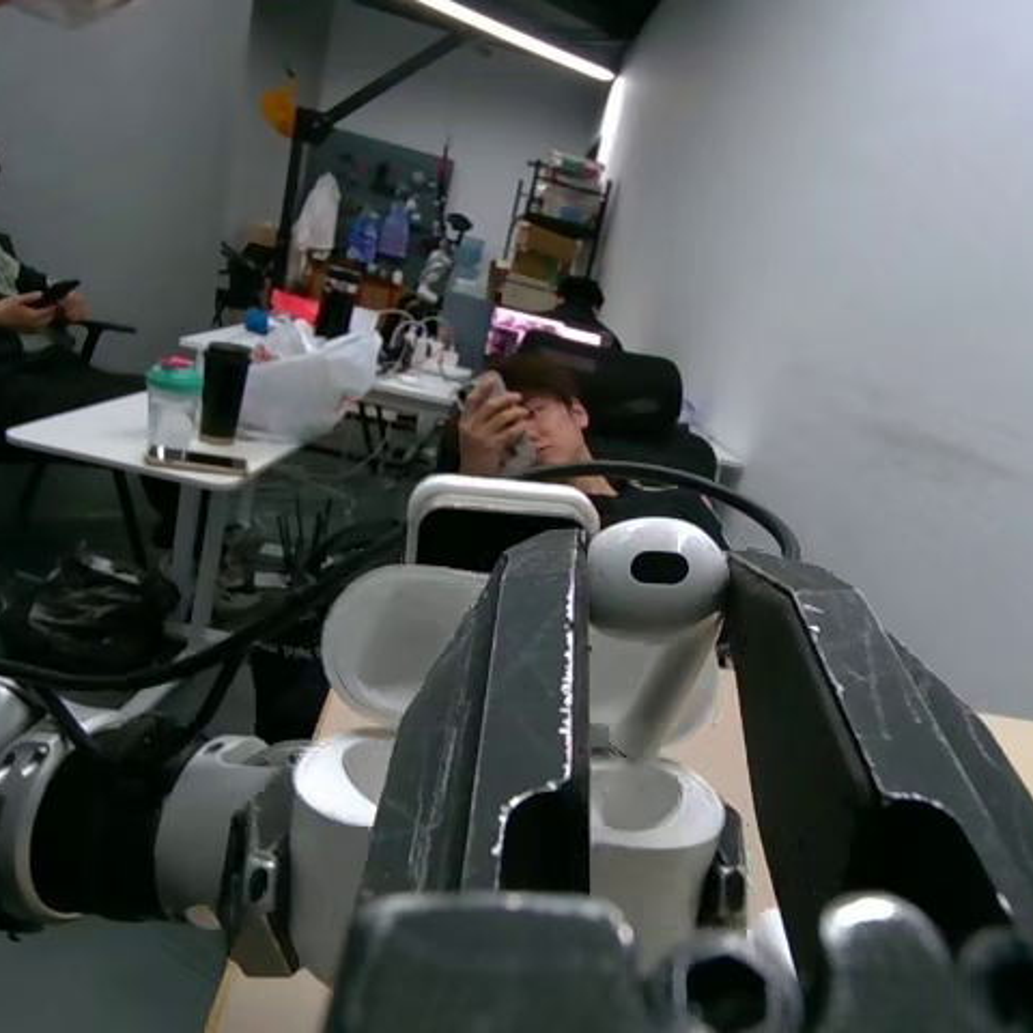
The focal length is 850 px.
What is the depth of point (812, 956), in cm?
6.8
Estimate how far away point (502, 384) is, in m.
1.13
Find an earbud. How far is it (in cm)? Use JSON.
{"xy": [659, 571], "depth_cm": 10.1}
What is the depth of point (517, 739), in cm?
6.2
